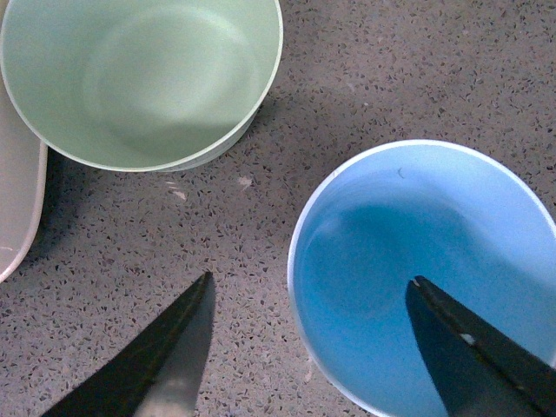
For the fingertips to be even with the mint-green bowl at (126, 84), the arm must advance 4.7 in.
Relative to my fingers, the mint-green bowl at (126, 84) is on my left.
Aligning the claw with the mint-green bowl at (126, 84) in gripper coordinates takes 3.6 in to the left and 1.4 in up.
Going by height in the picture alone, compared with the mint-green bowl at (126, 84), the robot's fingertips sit lower.
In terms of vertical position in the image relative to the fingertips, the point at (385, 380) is further down.
